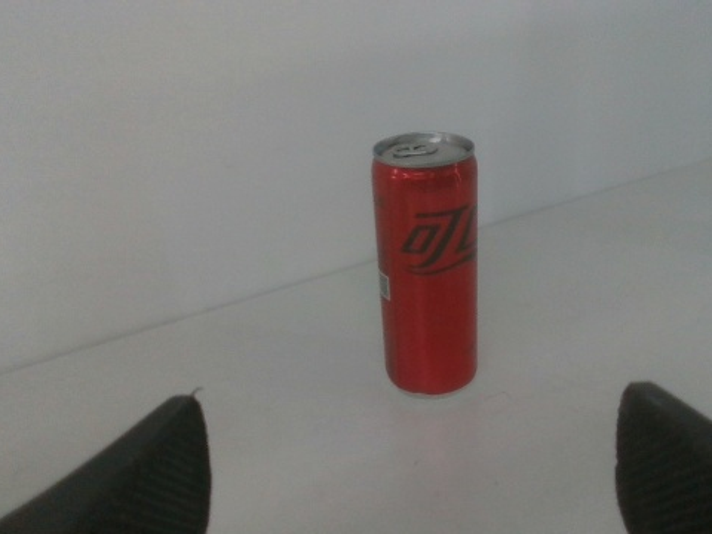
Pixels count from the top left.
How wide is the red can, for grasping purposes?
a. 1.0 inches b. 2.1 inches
b
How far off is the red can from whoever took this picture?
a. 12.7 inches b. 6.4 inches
a
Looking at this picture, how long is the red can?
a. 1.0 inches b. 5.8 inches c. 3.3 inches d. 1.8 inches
b
